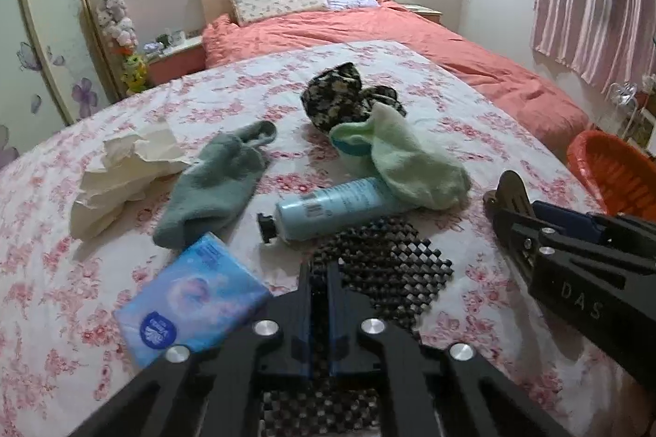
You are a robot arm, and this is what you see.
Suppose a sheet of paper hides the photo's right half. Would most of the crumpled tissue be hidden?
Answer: no
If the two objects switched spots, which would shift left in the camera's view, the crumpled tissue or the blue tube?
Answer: the blue tube
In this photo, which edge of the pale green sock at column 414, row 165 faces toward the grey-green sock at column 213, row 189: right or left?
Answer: left
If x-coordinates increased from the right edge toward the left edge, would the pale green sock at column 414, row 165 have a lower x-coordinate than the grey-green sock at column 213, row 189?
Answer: yes
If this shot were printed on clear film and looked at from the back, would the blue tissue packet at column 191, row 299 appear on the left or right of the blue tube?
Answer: right
